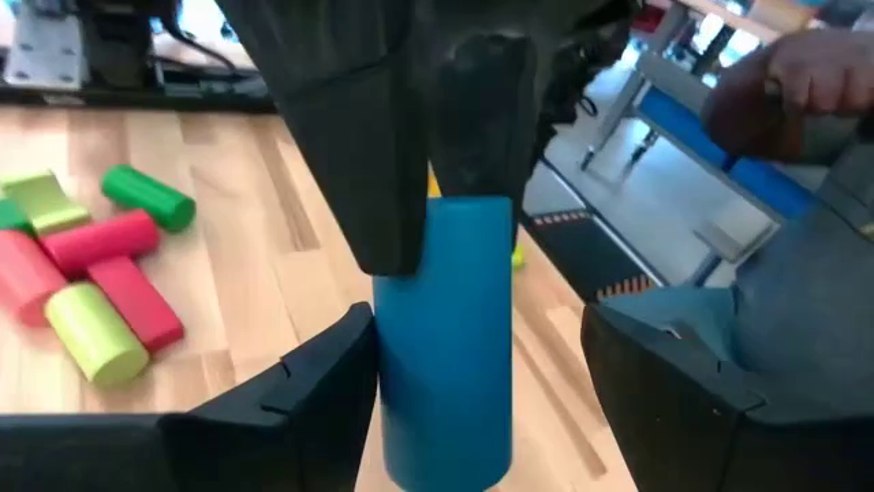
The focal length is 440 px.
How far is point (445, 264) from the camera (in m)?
0.083
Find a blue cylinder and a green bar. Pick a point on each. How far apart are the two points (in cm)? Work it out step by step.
Blue cylinder: pixel (441, 306), depth ≈ 8.4 cm
Green bar: pixel (131, 189), depth ≈ 33.1 cm
Gap across the image ≈ 24.1 cm
Depth gap = 33.1 − 8.4 = 24.7 cm
Distance = √(gap across the image² + depth gap²) = √(24.1² + 24.7²) = 34.5 cm
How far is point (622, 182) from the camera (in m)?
2.537
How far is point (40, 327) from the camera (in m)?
0.263
